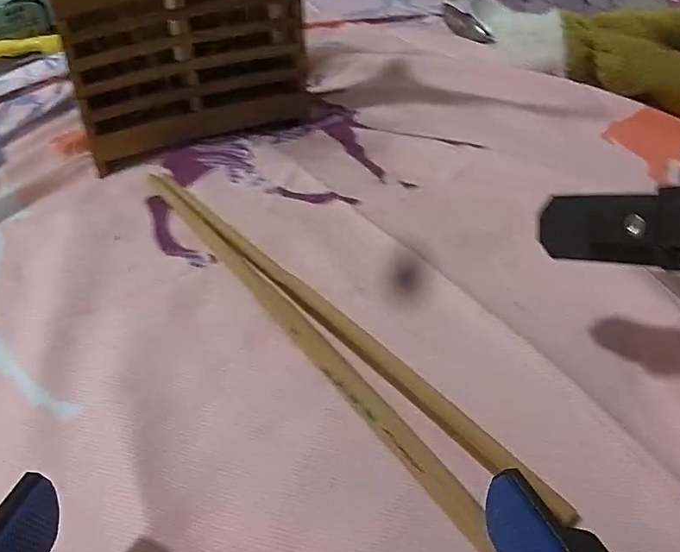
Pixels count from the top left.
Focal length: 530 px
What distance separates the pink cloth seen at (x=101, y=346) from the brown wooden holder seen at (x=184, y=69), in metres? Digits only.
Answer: 0.185
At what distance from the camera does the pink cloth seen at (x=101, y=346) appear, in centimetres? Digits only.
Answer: 17.6
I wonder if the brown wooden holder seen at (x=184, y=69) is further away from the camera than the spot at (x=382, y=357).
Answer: Yes
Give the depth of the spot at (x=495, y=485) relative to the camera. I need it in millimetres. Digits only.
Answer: 109
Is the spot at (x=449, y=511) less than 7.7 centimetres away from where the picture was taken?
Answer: No
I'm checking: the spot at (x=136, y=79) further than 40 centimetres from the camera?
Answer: No
